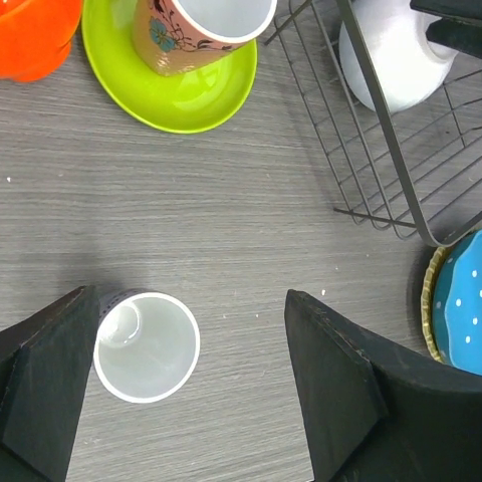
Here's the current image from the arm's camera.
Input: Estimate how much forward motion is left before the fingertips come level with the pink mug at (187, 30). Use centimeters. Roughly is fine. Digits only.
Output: 19
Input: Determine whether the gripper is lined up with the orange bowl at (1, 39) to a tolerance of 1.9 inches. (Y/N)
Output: N
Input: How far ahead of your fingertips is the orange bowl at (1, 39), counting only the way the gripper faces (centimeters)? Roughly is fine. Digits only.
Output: 16
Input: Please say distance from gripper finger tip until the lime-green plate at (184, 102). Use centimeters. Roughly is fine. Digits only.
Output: 26
